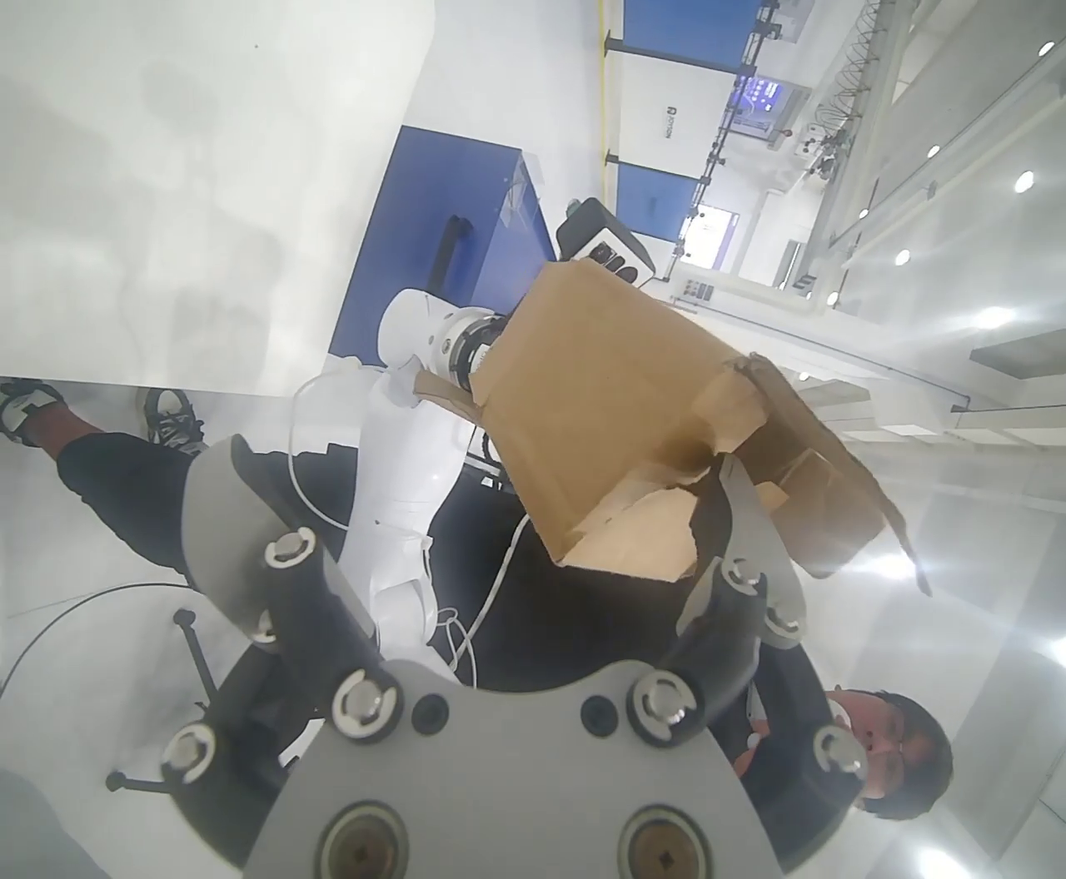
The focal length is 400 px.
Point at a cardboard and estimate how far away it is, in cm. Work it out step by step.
Location: (605, 401)
Edges: (554, 560), (777, 370)
Size in pixels = sqrt((777 - 554)**2 + (560 - 370)**2) = 293 px
True size ~ 8.8 cm
Depth = focal length * true size / size in pixels = 400 * 8.8 / 293 = 12.0 cm
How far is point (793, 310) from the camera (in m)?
5.336
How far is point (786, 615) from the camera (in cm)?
8.0
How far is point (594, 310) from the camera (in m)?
0.147
